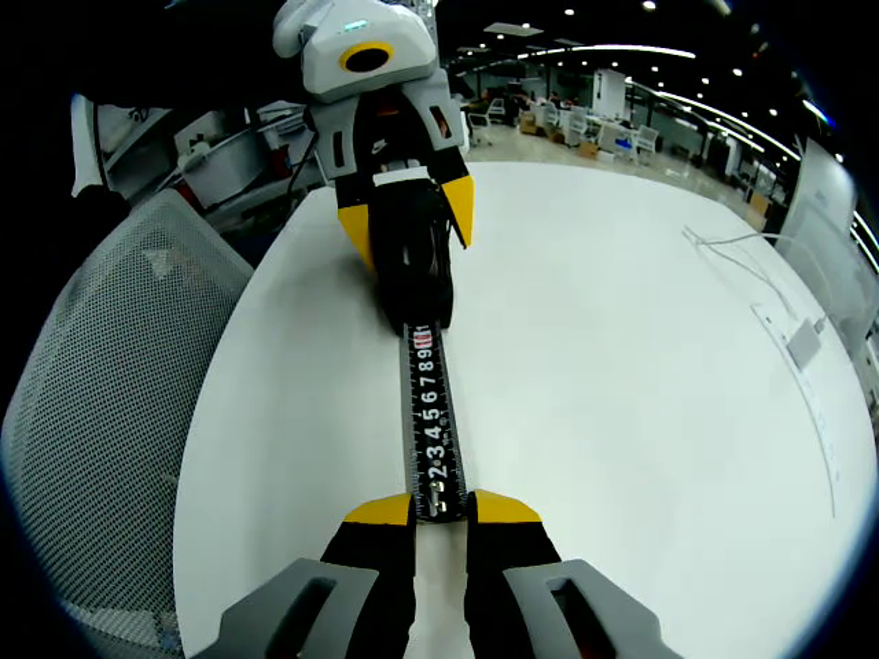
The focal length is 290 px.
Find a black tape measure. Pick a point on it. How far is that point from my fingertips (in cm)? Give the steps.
Where the fingertips would meet: at (452, 480), depth ~ 12.5 cm
Black tape measure: at (437, 486), depth ~ 11.5 cm
Forward = object depth - fingertip depth = 11.5 - 12.5 = -1.0 cm
Right of the fingertips ~ -0.7 cm
Down from the fingertips ~ -0.2 cm
Total distance = sqrt(forward**2 + right**2 + down**2) = sqrt((-1.0)**2 + (-0.7)**2 + (-0.2)**2) = 1.2 cm
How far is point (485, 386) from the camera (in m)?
0.161
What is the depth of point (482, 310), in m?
0.197
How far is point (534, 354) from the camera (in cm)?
17.2
